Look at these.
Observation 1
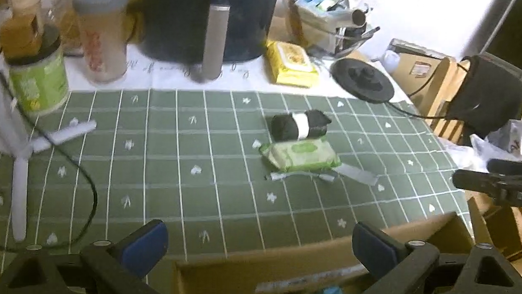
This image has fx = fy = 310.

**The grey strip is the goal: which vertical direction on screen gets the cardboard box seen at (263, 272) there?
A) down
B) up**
B

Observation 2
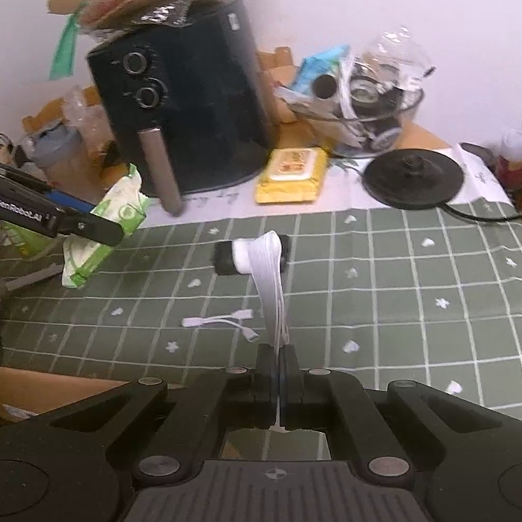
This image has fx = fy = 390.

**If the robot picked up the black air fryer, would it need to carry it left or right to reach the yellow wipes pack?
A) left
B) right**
B

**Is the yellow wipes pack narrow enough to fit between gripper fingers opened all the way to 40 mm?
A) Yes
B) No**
B

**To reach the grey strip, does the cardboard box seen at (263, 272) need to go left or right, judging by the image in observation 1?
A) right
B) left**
A

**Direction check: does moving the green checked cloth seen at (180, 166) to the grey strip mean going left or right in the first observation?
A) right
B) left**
A

